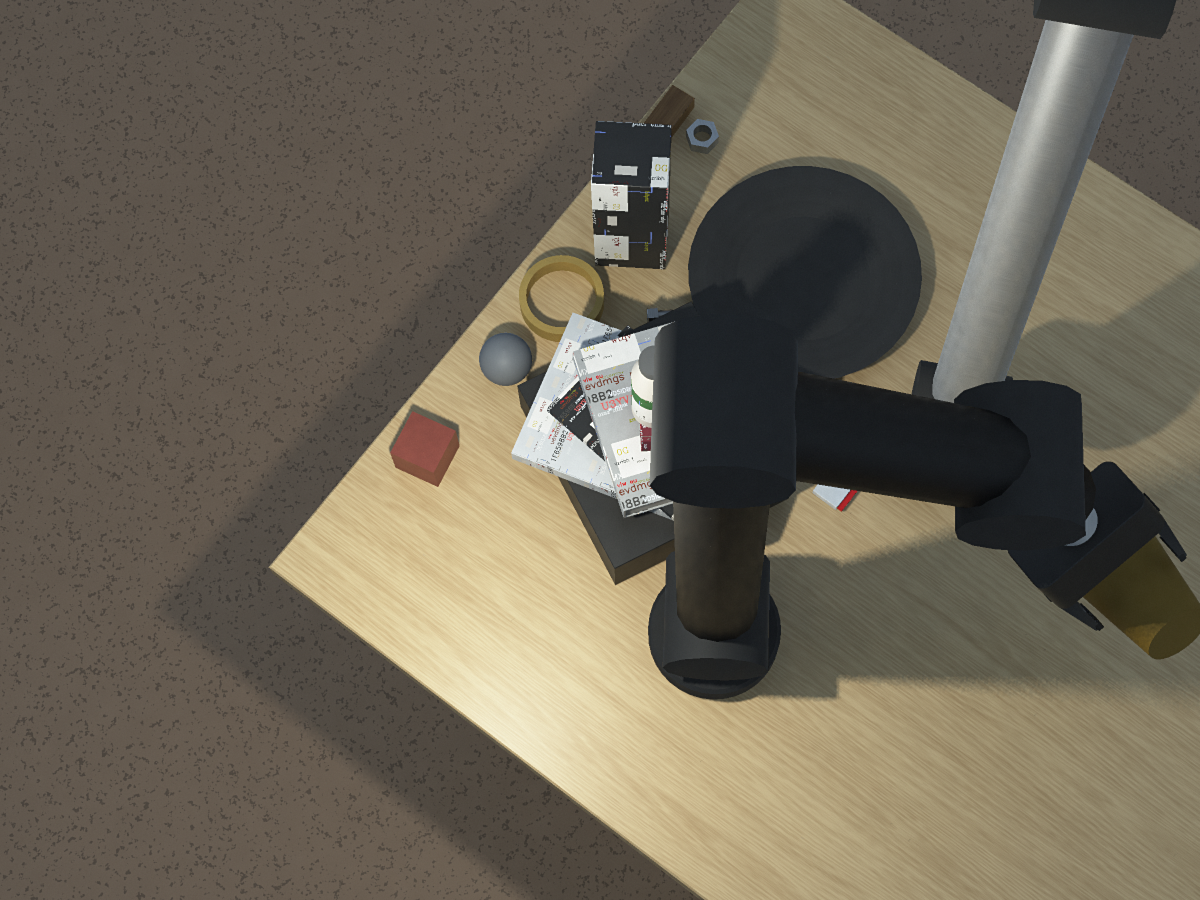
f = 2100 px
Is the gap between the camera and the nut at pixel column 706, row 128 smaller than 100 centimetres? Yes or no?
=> no
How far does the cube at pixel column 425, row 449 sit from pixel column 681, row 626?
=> approx. 34 centimetres
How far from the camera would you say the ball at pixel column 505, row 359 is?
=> approx. 221 centimetres
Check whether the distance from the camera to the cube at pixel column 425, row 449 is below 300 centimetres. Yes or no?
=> yes
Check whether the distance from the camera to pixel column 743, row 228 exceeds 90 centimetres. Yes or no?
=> yes
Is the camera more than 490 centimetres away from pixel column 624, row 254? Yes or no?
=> no
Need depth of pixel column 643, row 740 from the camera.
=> approx. 214 centimetres
